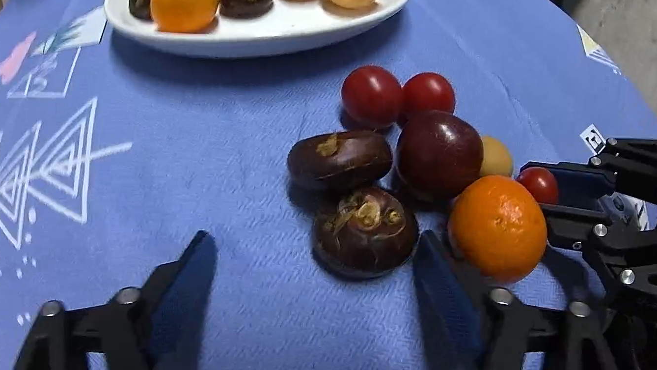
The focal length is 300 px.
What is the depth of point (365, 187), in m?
0.116
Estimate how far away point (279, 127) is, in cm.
15.4
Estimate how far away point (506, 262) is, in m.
0.087
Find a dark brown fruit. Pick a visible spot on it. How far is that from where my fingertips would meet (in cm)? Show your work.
Where the fingertips would meet: at (316, 233), depth ≈ 13.1 cm
Dark brown fruit: at (341, 162), depth ≈ 10.6 cm
Ahead = object depth - fingertip depth = 10.6 - 13.1 = -2.5 cm
Right of the fingertips ≈ 0.9 cm
Down from the fingertips ≈ -3.2 cm
Distance = √(ahead² + right² + down²) = √((-2.5)² + 0.9² + (-3.2)²) = 4.2 cm
